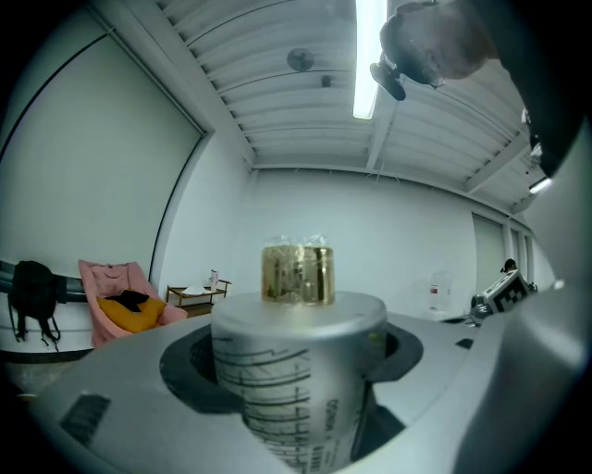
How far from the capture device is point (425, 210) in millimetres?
1807

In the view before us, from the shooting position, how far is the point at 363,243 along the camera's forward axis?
1.892 metres

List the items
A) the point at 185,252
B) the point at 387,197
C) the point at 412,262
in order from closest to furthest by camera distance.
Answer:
1. the point at 185,252
2. the point at 412,262
3. the point at 387,197

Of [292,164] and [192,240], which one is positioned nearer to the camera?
[192,240]

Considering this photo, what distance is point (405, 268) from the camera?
1.709 metres

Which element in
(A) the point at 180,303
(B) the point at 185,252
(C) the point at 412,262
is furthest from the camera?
(C) the point at 412,262

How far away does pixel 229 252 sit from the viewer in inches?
85.94

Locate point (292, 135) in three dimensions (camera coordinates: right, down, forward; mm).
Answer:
(-68, -1537, 1845)

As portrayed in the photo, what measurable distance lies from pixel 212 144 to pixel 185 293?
183.0 centimetres

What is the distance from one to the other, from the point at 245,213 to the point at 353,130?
2116mm

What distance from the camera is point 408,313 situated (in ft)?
5.098

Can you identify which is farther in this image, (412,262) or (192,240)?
(412,262)

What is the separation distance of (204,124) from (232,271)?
87.12 inches

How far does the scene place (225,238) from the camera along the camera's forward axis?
204.6cm

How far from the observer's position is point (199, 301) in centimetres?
152.5

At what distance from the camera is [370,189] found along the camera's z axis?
2.048 meters

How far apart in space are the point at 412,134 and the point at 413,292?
2.219 metres

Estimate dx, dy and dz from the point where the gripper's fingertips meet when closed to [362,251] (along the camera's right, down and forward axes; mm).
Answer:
(914, 155, 1760)

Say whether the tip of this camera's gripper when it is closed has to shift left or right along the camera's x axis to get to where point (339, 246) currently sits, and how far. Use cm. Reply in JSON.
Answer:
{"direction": "right", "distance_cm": 58.8}

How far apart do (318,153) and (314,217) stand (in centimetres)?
109.9

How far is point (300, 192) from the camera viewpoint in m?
2.238

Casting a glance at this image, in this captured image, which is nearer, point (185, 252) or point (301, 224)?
point (185, 252)

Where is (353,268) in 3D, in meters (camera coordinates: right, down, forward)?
(0.787, 0.449, 1.834)

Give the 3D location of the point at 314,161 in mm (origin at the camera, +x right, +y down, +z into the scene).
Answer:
(275, -1230, 2108)

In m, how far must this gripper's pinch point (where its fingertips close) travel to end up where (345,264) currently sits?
1.908

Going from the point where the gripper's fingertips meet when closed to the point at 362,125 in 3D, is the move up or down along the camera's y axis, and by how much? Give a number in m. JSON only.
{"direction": "up", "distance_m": 1.515}

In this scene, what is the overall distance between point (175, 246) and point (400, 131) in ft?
10.187
